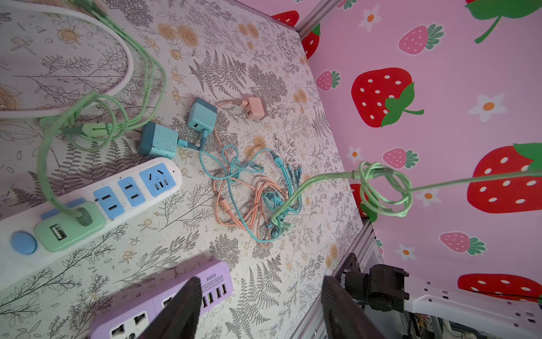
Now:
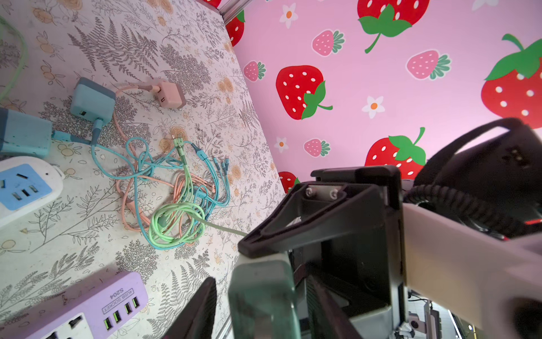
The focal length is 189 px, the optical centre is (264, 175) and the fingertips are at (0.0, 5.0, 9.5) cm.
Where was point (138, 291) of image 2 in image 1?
[226, 279]
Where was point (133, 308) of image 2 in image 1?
[222, 294]
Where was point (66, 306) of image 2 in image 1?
[177, 279]
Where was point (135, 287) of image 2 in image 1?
[224, 275]
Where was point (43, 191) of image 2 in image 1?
[171, 185]
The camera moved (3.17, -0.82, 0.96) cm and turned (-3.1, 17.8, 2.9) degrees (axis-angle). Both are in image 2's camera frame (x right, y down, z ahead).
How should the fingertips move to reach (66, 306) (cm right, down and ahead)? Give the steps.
Same point in image 1: (177, 279)
Lens distortion: small
Without the rotation = (177, 279) rotated by (3.1, -17.8, -2.9) degrees = (102, 294)
Parallax in x = 102 - 66 = 36 px
Pixels from centre = 102 - 264 = -162 px
Depth = (focal length × move right - pixels from centre × move ahead) / parallax = (189 × 3.17 - (-162) × 0.96) / 36 = (599.13 - (-155.52)) / 36 = 754.65 / 36 = 21.0 cm
Right of the camera ≈ -22.1 cm
Down from the camera ≈ 13.7 cm
From the fingertips = (right, down, depth) - fingertips = (-22.1, 13.7, 21.0) - (0.0, 5.0, 9.5) = (-22.1, 8.7, 11.5) cm
Between the fingers? no
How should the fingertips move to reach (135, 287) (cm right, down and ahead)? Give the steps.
Same point in image 1: (224, 275)
Lens distortion: small
Without the rotation = (224, 275) rotated by (3.1, -17.8, -2.9) degrees = (164, 277)
Parallax in x = 164 - 135 = 29 px
Pixels from centre = 164 - 264 = -100 px
Depth = (focal length × move right - pixels from centre × move ahead) / parallax = (189 × 3.17 - (-100) × 0.96) / 29 = (599.13 - (-96)) / 29 = 695.13 / 29 = 24.0 cm
Right of the camera ≈ -16.4 cm
Down from the camera ≈ 13.2 cm
From the fingertips = (right, down, depth) - fingertips = (-16.4, 13.2, 24.0) - (0.0, 5.0, 9.5) = (-16.4, 8.2, 14.5) cm
Between the fingers? no
